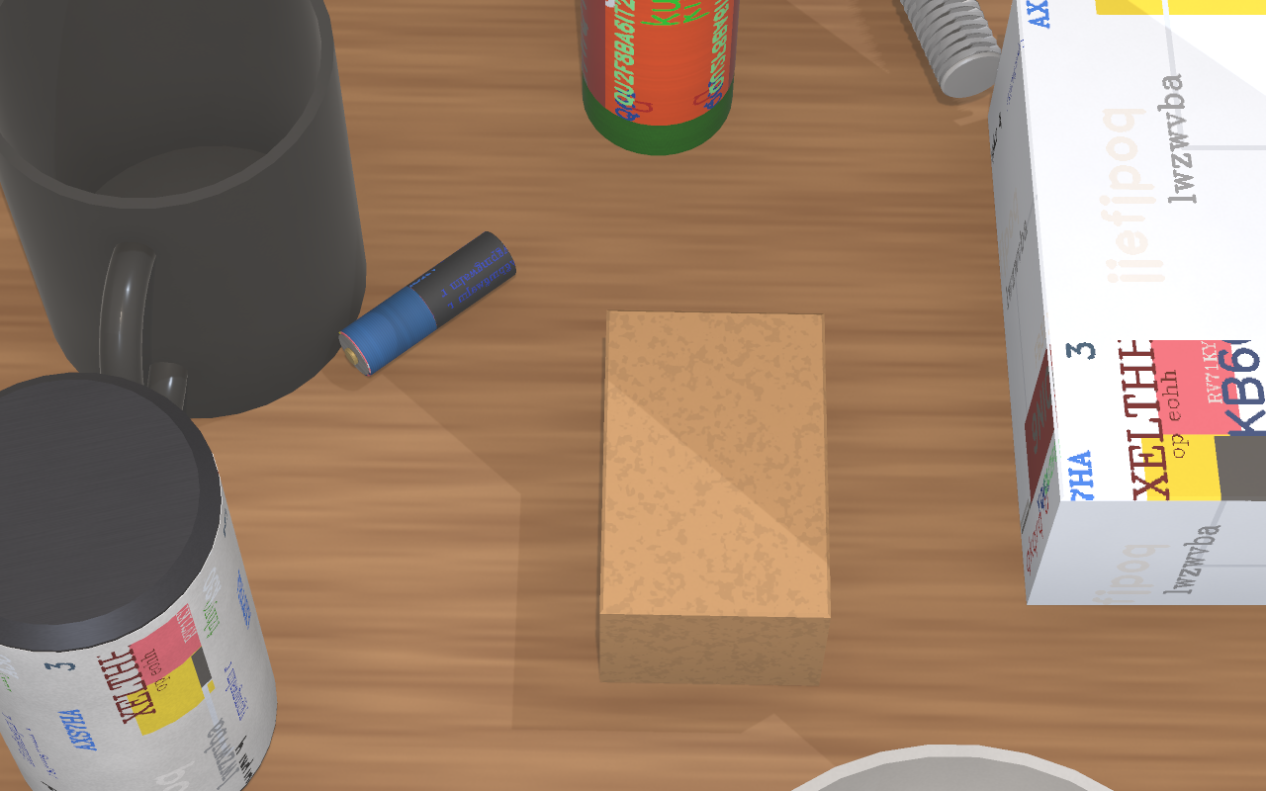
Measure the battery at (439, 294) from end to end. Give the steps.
Actual size ≈ 5.2 cm
Opposite edges: (348, 357), (506, 249)
Apparent size = √((506 − 348)² + (357 − 249)²) = 191 px
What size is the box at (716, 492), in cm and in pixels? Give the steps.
Actual size ≈ 9.3 cm
Opposite edges: (713, 683), (720, 312)
Apparent size = √((720 − 713)² + (683 − 312)²) = 371 px
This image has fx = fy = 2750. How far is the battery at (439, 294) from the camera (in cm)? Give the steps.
Depth = focal length × actual size ÷ apparent size = 2750 × 5.2 ÷ 191 = 74.9 cm
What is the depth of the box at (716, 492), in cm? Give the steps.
Depth = focal length × actual size ÷ apparent size = 2750 × 9.3 ÷ 371 = 68.9 cm
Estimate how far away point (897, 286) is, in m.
0.749
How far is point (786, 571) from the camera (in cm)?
66.0
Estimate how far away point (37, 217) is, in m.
0.659
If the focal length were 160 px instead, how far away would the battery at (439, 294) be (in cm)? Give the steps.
Depth = focal length × actual size ÷ apparent size = 160 × 5.2 ÷ 191 = 4.4 cm
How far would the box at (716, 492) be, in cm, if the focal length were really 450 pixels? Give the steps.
Depth = focal length × actual size ÷ apparent size = 450 × 9.3 ÷ 371 = 11.3 cm
